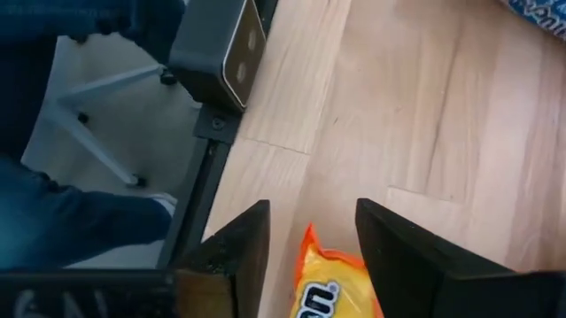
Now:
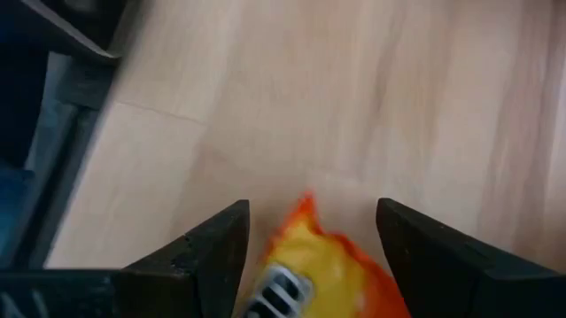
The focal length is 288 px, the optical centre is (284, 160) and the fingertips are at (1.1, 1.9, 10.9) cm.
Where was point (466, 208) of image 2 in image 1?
[501, 220]
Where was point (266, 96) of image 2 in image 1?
[353, 132]
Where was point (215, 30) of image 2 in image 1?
[316, 81]
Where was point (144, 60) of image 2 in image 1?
[263, 106]
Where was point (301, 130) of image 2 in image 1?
[381, 159]
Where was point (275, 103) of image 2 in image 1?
[361, 136]
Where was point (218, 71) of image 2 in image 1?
[318, 113]
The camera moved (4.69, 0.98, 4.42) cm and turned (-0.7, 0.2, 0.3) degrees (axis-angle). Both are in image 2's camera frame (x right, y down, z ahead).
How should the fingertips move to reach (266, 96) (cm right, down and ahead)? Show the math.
In image 1: (353, 132)
Lens distortion: small
With the camera's turn undone = (353, 132) rotated by (0.7, -0.2, -0.3) degrees = (352, 128)
Shift in x = 352 - 266 = 86 px
Pixels from centre = 352 - 284 = 68 px
Depth = (focal length × move right - pixels from centre × move ahead) / shift = (288 × 4.69 - 68 × 4.42) / 86 = (1350.72 - 300.56) / 86 = 1050.16 / 86 = 12.2 cm
Right of the camera = (x - centre x) × depth / focal length = (266 - 284) × 12.2 / 288 = -0.8 cm
Down from the camera = (y - centre y) × depth / focal length = (96 - 160) × 12.2 / 288 = -2.7 cm
From the fingertips = (right, down, depth) - fingertips = (-0.8, -2.7, 12.2) - (1.1, 1.9, 10.9) = (-1.9, -4.6, 1.3) cm
Is that point where the fingertips would close? no
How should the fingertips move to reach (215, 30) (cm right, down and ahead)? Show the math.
In image 1: (316, 81)
Lens distortion: small
With the camera's turn undone = (316, 81) rotated by (0.7, -0.2, -0.3) degrees = (315, 77)
Shift in x = 315 - 215 = 100 px
Pixels from centre = 315 - 284 = 31 px
Depth = (focal length × move right - pixels from centre × move ahead) / shift = (288 × 4.69 - 31 × 4.42) / 100 = (1350.72 - 137.02) / 100 = 1213.7 / 100 = 12.1 cm
Right of the camera = (x - centre x) × depth / focal length = (215 - 284) × 12.1 / 288 = -2.9 cm
Down from the camera = (y - centre y) × depth / focal length = (30 - 160) × 12.1 / 288 = -5.5 cm
From the fingertips = (right, down, depth) - fingertips = (-2.9, -5.5, 12.1) - (1.1, 1.9, 10.9) = (-4.0, -7.4, 1.2) cm
Is that point where the fingertips would close? no
